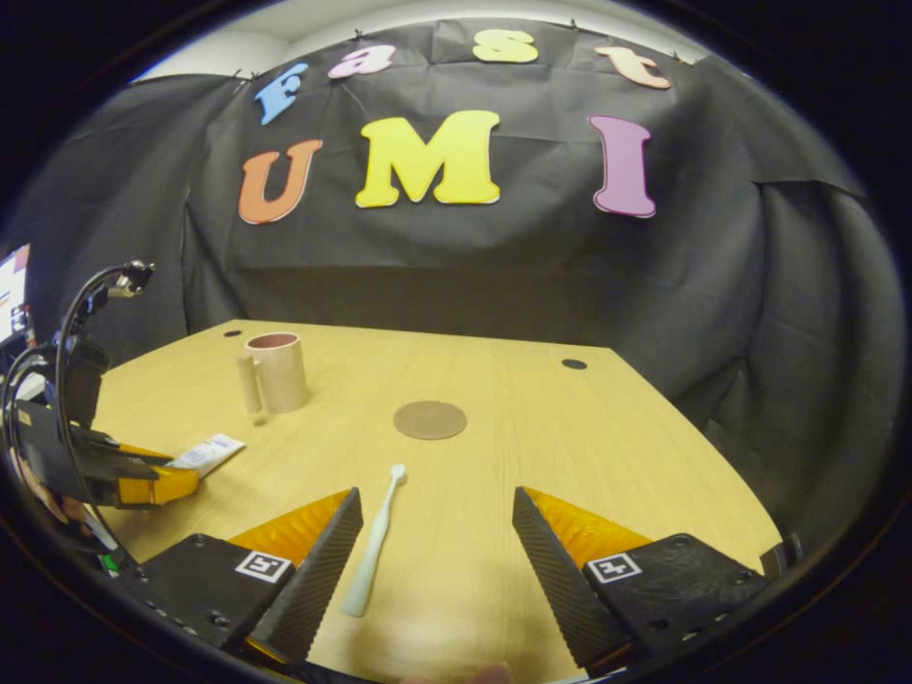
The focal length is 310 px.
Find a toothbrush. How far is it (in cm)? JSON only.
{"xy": [374, 546], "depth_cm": 17.2}
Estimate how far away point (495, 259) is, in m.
0.619
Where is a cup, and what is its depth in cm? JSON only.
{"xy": [275, 372], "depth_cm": 32.1}
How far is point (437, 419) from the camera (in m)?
0.351
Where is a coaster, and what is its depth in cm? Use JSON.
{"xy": [430, 419], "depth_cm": 35.0}
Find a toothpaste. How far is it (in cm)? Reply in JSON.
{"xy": [208, 452], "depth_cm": 23.6}
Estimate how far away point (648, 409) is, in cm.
37.3
